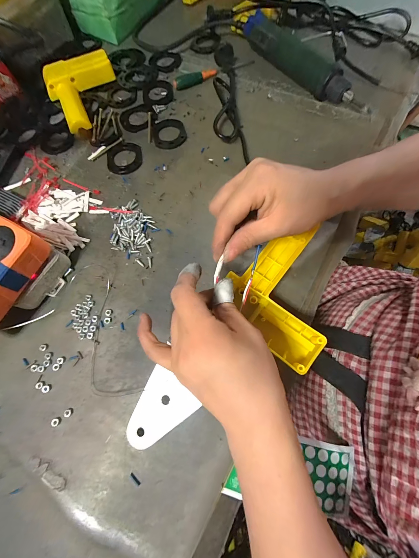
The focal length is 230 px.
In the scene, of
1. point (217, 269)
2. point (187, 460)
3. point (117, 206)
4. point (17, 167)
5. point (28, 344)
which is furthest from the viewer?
point (17, 167)

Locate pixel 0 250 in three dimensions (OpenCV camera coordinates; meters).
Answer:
(-0.206, -0.028, 0.227)

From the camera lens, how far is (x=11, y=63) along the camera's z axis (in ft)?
1.252

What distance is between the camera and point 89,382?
0.245 m

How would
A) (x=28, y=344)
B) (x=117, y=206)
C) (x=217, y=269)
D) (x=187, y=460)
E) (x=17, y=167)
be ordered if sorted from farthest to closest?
(x=17, y=167) → (x=117, y=206) → (x=28, y=344) → (x=187, y=460) → (x=217, y=269)

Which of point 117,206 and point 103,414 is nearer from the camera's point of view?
point 103,414

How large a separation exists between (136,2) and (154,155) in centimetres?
33.6

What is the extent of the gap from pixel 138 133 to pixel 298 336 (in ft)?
1.229

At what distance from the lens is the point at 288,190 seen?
169 millimetres

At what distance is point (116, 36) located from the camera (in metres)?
0.431

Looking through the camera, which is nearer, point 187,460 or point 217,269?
point 217,269

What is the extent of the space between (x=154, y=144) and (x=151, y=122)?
0.141 ft

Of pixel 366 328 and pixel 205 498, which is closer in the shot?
pixel 205 498

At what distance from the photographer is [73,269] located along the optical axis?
290 mm

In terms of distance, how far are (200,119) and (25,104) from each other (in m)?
0.301

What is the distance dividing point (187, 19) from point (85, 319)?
24.62 inches

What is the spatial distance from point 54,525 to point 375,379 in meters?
0.316

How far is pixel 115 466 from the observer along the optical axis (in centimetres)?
21.7

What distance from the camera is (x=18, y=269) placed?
0.754 feet

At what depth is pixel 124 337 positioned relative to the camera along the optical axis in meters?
0.258

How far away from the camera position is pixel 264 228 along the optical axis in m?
0.188

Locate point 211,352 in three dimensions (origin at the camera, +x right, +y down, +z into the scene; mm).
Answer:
(1, 47, 147)

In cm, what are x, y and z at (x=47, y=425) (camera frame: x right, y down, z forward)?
(-16.4, 14.9, 23.3)
